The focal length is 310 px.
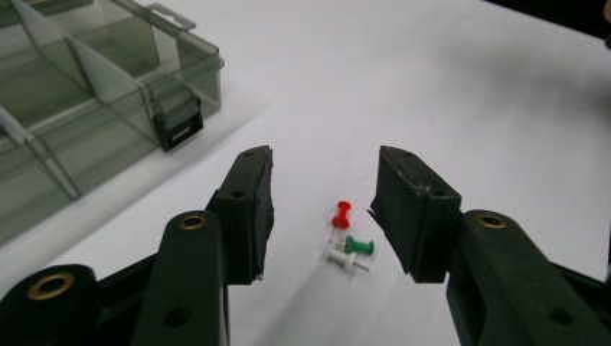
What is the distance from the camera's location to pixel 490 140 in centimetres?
22.3

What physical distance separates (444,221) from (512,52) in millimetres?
334

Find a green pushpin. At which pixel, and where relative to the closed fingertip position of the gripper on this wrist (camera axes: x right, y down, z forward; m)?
(358, 245), offset (0.021, 0.040, 0.043)

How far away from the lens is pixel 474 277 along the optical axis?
0.211 ft

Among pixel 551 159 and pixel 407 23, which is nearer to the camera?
pixel 551 159

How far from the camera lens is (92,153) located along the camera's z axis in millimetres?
142

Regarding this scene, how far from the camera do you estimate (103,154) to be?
5.81 inches

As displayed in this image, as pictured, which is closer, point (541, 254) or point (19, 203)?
point (541, 254)

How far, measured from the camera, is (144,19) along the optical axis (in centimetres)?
19.3

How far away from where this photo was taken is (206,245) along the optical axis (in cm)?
6.2

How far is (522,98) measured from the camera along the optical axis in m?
0.266

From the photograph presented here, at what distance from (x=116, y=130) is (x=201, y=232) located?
0.353 ft

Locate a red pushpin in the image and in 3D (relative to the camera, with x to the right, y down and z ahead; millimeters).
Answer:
[342,214], at (19, 21, 160)

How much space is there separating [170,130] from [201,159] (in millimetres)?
23

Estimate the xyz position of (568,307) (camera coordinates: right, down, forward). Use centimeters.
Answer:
(4.2, 2.2, 5.0)

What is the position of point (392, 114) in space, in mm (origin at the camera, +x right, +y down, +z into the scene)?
(63, -43, 227)

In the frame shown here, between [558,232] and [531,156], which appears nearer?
[558,232]

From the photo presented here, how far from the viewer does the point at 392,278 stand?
14.7 cm

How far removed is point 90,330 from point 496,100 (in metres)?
0.298

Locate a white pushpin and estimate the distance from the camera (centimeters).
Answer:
(339,258), 14.8 centimeters
